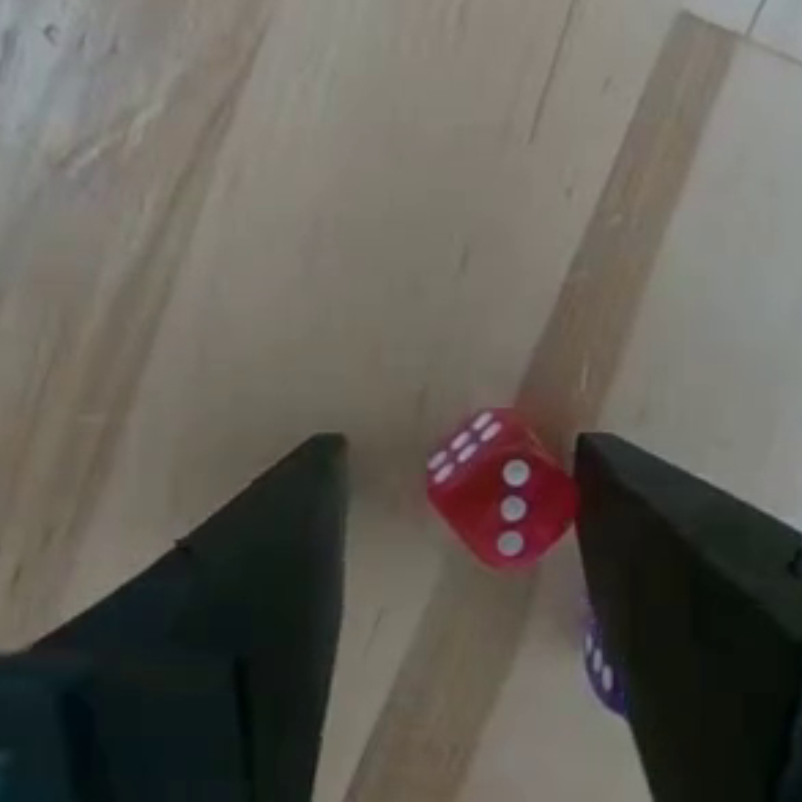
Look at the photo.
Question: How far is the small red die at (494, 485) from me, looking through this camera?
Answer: About 0.105 m.

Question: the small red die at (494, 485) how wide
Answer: I'd put it at 0.018 m.

